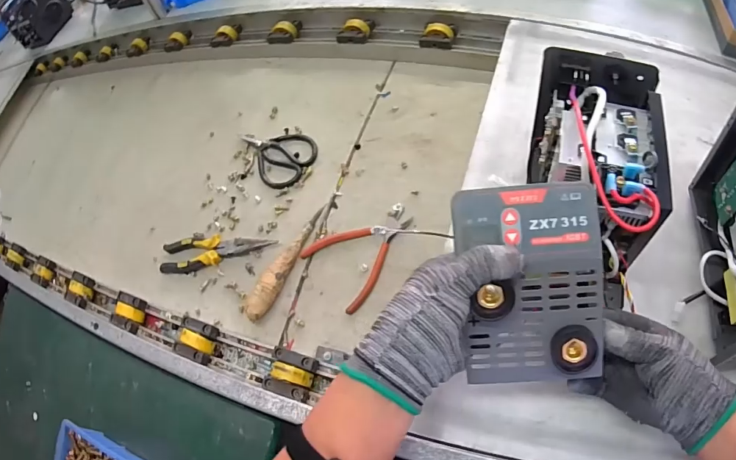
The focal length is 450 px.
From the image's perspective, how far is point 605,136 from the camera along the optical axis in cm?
35.1

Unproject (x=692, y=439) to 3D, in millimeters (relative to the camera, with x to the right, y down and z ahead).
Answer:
(259, 169, 266)

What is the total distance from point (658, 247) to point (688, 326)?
9.4 cm

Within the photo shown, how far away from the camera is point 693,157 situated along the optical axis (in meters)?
0.461

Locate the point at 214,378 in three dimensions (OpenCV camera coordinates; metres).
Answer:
(-0.178, 0.160, 0.469)

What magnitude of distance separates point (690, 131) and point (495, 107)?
0.270 m

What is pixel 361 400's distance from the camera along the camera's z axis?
301 mm

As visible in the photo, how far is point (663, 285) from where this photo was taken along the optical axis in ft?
1.315

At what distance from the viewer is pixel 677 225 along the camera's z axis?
1.381 ft

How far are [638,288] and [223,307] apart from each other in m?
0.521

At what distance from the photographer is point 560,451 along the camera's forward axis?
359mm

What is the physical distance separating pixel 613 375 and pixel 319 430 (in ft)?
0.849

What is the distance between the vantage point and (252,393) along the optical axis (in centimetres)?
44.6

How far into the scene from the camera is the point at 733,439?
0.235 metres

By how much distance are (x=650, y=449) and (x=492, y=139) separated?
40.1 centimetres

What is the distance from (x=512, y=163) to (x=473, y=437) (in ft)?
1.047

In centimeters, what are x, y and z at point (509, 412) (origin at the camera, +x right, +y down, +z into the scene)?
(12.9, 17.0, 38.1)

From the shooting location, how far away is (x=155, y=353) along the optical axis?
499 millimetres
